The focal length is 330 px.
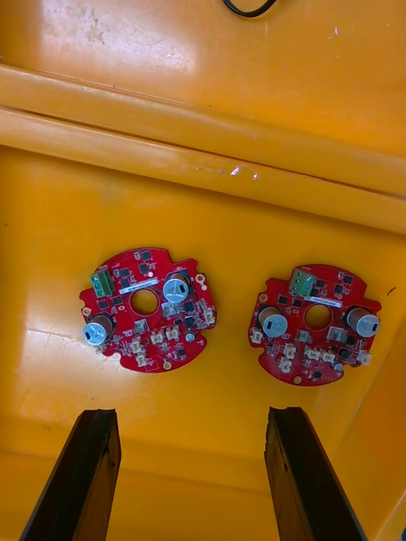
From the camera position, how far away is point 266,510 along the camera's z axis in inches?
11.53

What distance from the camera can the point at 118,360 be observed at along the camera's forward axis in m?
0.26

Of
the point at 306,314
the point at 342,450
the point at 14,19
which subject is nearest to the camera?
the point at 14,19

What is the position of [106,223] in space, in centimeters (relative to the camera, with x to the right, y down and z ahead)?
(-5.9, -2.6, 21.9)

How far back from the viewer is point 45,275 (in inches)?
9.16

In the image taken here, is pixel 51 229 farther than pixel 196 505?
No

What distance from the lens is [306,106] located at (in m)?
0.19

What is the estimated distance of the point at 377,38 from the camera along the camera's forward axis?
0.18m

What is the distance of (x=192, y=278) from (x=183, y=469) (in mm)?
192

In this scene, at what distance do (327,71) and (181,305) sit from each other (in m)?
0.17

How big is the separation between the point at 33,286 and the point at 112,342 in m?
0.07

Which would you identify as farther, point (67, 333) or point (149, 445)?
point (149, 445)

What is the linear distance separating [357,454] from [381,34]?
0.29m

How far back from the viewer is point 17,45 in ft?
0.60

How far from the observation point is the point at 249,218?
8.51 inches

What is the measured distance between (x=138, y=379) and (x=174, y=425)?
0.06 meters

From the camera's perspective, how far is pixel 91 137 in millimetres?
140

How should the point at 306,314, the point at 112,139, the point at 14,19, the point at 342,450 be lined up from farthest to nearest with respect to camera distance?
1. the point at 342,450
2. the point at 306,314
3. the point at 14,19
4. the point at 112,139

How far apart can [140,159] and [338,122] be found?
0.416 ft

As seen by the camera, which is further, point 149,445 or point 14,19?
point 149,445

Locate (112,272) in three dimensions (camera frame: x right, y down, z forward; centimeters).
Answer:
(-5.6, 0.7, 22.7)

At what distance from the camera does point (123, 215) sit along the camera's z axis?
0.712 feet

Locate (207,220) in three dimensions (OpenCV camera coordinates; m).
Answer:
(0.008, -0.027, 0.217)
